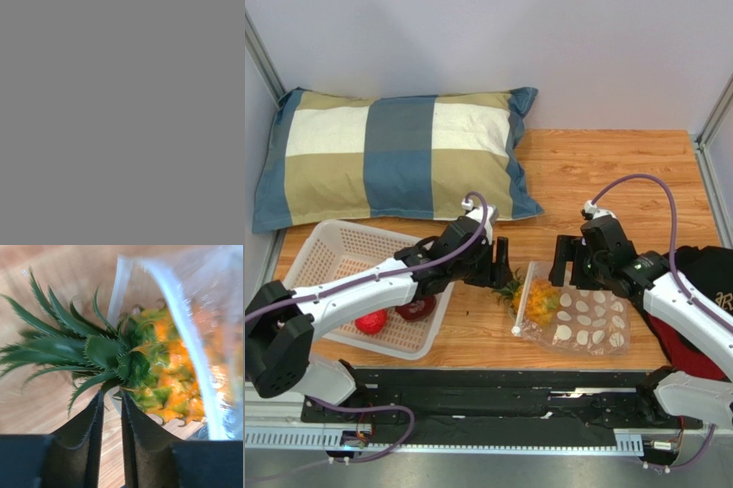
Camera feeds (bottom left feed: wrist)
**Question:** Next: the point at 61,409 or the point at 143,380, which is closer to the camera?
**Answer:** The point at 143,380.

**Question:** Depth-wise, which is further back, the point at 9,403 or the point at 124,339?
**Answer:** The point at 9,403.

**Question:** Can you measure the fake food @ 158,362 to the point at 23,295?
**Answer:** ~0.128 meters.

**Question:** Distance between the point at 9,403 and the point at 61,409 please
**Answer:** ~0.048 meters.

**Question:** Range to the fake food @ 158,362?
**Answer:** ~0.150 meters.

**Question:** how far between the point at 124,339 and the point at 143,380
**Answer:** ~0.036 meters.

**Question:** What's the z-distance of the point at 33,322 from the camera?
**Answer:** ~0.186 meters.

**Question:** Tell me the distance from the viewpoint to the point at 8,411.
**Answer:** ~0.196 meters.

